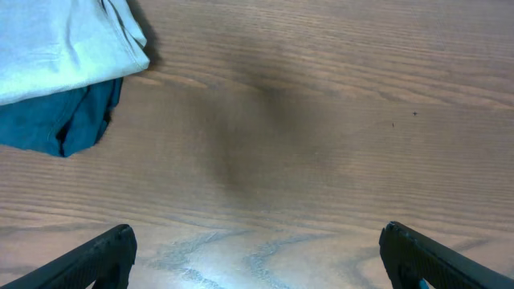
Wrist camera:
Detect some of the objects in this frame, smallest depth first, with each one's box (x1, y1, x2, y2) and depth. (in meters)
- light blue folded cloth: [0, 0, 149, 105]; 0.288 m
- dark teal folded cloth: [0, 78, 122, 157]; 0.295 m

